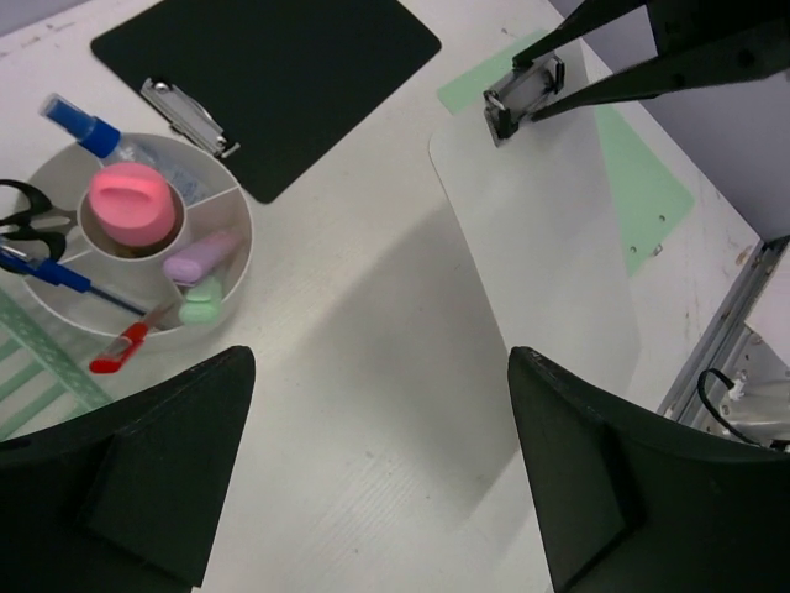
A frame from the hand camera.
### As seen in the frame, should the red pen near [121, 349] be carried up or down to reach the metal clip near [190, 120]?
Up.

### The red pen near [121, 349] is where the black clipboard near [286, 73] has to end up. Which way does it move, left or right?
Left.

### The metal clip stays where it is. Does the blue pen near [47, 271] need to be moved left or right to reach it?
Right.

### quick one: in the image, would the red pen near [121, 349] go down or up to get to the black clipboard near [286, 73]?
Up.

